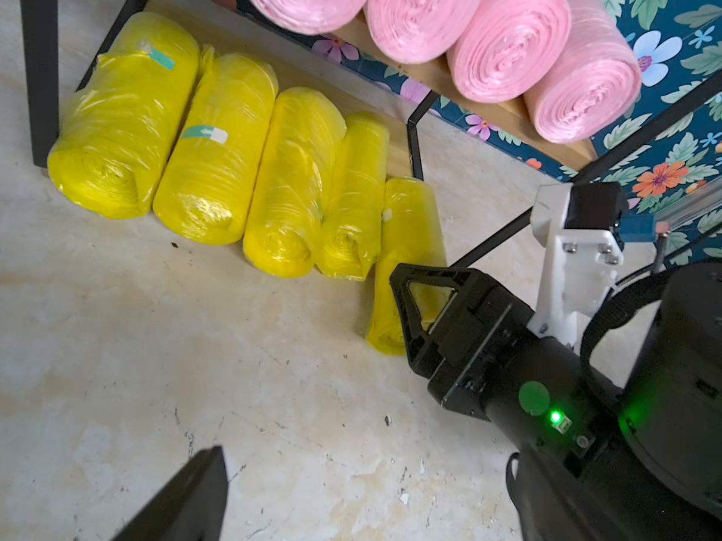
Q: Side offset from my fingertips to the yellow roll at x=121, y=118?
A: Left: 14.3cm.
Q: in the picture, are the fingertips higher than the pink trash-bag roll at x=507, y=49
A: No.
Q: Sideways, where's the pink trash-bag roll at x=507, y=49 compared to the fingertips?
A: Right: 5.2cm.
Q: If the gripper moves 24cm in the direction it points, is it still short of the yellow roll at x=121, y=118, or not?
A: No.
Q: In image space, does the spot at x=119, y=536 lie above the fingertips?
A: No.
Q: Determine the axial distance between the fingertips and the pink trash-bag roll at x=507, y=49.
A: Approximately 11.5cm.
